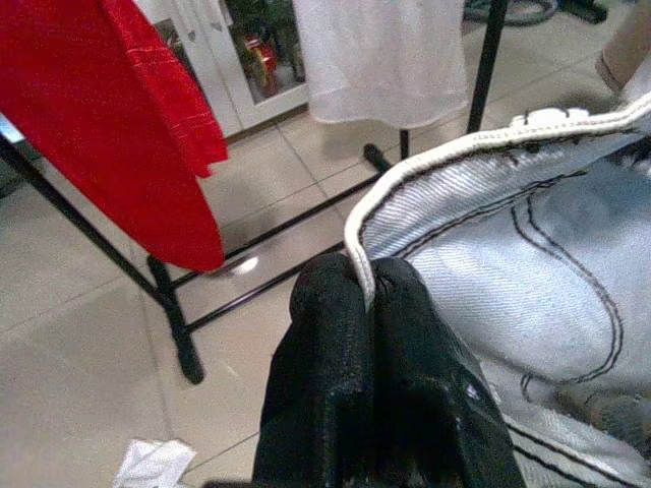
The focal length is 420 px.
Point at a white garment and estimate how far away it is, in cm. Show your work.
Position in the image: (382, 60)
Edges: (305, 64), (463, 64)
Size in pixels = 463 − 305 = 158 px
Physical size ≈ 29.3 cm
Distance from the camera = focal length × physical size / size in pixels = 420 × 29.3 / 158 = 77.9 cm
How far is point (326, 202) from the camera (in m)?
1.086
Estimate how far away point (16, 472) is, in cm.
84.3
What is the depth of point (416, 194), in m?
0.084
